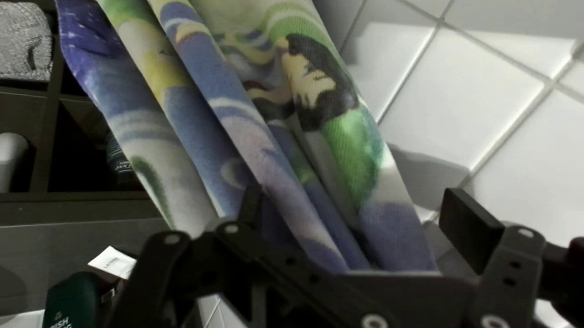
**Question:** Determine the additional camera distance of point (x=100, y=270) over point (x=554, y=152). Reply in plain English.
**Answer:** Something like 35.3 cm.

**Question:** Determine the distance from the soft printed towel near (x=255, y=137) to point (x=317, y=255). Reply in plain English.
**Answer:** 6.3 cm or so.

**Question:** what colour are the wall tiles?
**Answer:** The wall tiles are white.

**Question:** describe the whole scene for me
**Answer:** A colourful printed cloth hangs in front of a tiled wall, with black gripper parts along the bottom of the view. On the left there is a dark shelf unit with compartments holding a few items, and a dark green container sits near the bottom left corner.

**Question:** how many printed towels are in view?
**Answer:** There is one printed towel.

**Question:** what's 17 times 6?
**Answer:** 17 times 6 is 102.

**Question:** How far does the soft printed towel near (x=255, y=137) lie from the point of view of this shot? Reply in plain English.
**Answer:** Roughly 16.2 cm.

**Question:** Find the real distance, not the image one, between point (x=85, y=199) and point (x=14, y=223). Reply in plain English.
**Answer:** My estimate is 7.9 cm.

